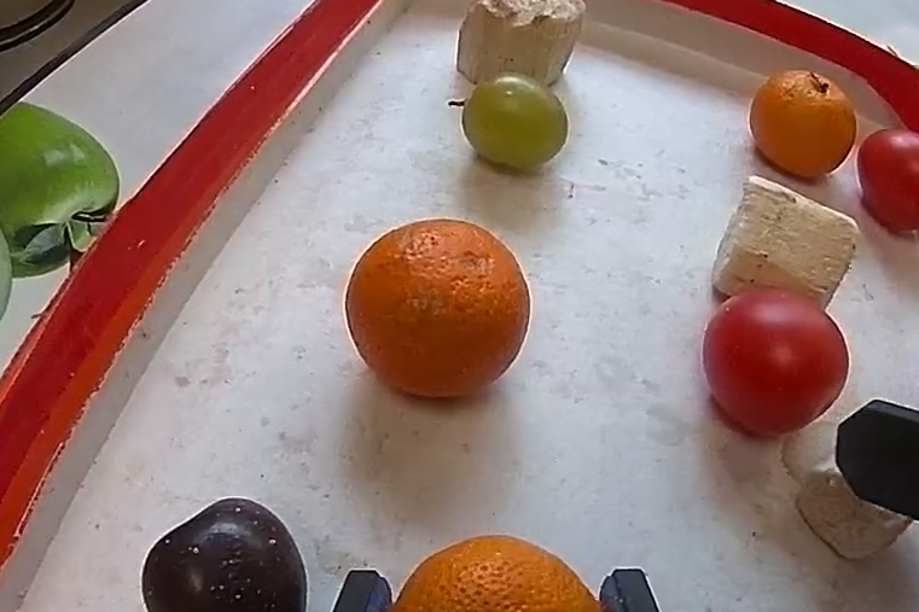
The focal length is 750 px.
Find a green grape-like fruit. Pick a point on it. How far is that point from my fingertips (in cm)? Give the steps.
Where the fingertips would meet: pixel (491, 594), depth: about 13.1 cm
Green grape-like fruit: pixel (513, 120), depth: about 18.1 cm
Ahead = object depth - fingertip depth = 18.1 - 13.1 = 5.0 cm
Right of the fingertips: about 0.6 cm
Down from the fingertips: about -10.6 cm
Distance = sqrt(ahead^2 + right^2 + down^2) = sqrt(5.0^2 + 0.6^2 + (-10.6)^2) = 11.7 cm
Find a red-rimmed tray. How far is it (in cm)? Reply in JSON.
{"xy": [70, 320], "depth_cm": 12.5}
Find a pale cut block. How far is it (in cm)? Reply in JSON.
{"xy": [521, 30], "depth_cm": 19.8}
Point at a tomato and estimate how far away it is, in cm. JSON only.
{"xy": [774, 359], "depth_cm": 14.4}
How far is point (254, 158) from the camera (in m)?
0.18
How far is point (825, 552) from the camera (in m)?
0.15
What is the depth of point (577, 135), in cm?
20.9
